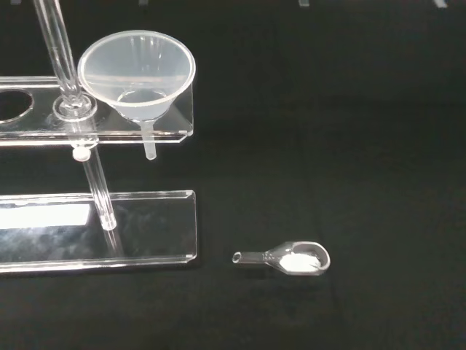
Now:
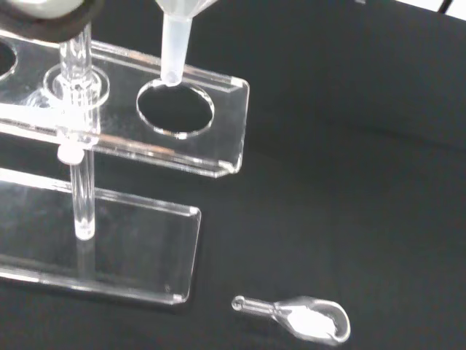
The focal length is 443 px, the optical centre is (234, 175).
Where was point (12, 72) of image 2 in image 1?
[31, 108]
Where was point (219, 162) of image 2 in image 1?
[179, 132]
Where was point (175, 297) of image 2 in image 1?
[187, 256]
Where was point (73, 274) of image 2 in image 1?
[107, 256]
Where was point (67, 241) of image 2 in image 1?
[97, 234]
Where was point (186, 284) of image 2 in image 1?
[193, 245]
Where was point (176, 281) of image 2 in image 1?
[186, 245]
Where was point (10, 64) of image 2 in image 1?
[29, 104]
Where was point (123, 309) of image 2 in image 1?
[149, 273]
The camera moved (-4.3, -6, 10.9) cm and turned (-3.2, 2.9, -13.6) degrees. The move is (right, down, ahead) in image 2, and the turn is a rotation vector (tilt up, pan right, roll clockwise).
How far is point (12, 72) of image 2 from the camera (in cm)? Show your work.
In image 1: (31, 108)
Lens distortion: small
Without the rotation = (31, 108) rotated by (3.2, -2.9, 13.6) degrees = (26, 30)
Parallax in y = 30 - 72 = -42 px
Pixels from centre = 30 - 175 = -145 px
Depth = (focal length * move down - pixels from centre * move ahead) / parallax = (443 * (-6) - (-145) * 10.9) / (-42) = (-2658 - (-1580.5)) / (-42) = -1077.5 / (-42) = 25.7 cm
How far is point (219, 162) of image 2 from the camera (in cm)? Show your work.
In image 1: (179, 132)
Lens distortion: small
Without the rotation = (179, 132) rotated by (3.2, -2.9, 13.6) degrees = (171, 92)
Parallax in y = 92 - 162 = -70 px
Pixels from centre = 92 - 175 = -83 px
Depth = (focal length * move down - pixels from centre * move ahead) / parallax = (443 * (-6) - (-83) * 10.9) / (-70) = (-2658 - (-904.7)) / (-70) = -1753.3 / (-70) = 25.0 cm
